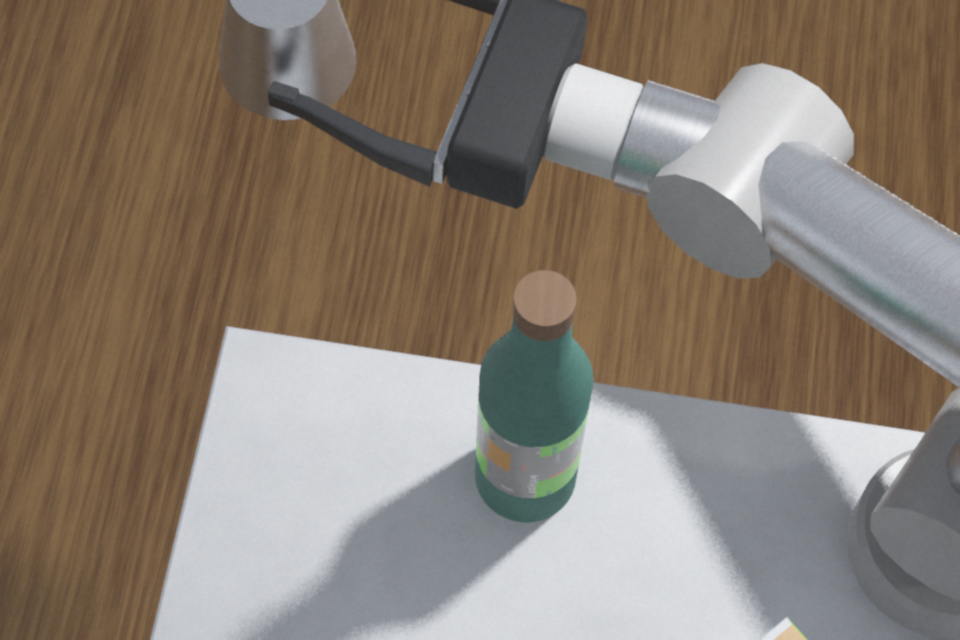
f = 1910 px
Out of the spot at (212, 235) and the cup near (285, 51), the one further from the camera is the spot at (212, 235).
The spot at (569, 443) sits 102 cm from the camera.
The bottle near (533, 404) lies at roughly 98 cm from the camera.
